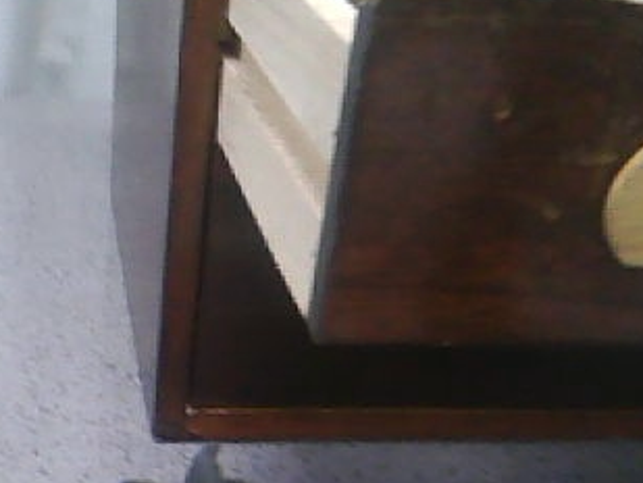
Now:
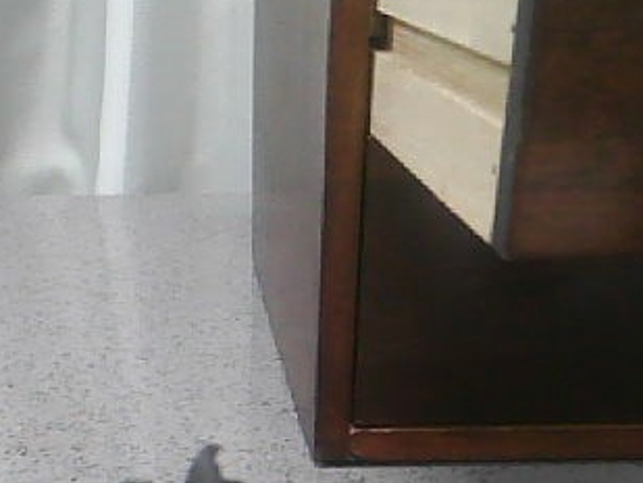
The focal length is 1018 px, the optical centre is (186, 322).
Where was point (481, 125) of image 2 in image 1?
[305, 206]
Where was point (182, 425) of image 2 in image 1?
[28, 391]
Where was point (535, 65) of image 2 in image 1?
[350, 182]
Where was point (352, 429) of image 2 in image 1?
[189, 410]
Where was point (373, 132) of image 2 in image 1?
[219, 138]
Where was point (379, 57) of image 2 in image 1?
[227, 67]
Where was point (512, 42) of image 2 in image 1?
[333, 147]
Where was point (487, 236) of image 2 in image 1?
[304, 312]
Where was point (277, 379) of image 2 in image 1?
[124, 339]
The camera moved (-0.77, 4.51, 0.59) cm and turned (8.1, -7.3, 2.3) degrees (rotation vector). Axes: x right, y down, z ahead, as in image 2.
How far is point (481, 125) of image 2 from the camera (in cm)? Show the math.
In image 1: (305, 206)
Lens distortion: small
Without the rotation = (305, 206) rotated by (-8.1, 7.3, -2.3) degrees = (436, 342)
Shift in y = 342 - 125 = 217 px
Pixels from centre = 342 - 322 = 20 px
Depth = (focal length × move down - pixels from centre × move ahead) / shift = (1018 × 4.51 - 20 × 0.59) / 217 = (4591.18 - 11.8) / 217 = 4579.38 / 217 = 21.1 cm
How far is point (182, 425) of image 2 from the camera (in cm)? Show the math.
In image 1: (28, 391)
Lens distortion: small
Without the rotation = (28, 391) rotated by (-8.1, 7.3, -2.3) degrees = (163, 540)
Shift in y = 540 - 425 = 115 px
Pixels from centre = 540 - 322 = 218 px
Depth = (focal length × move down - pixels from centre × move ahead) / shift = (1018 × 4.51 - 218 × 0.59) / 115 = (4591.18 - 128.62) / 115 = 4462.56 / 115 = 38.8 cm
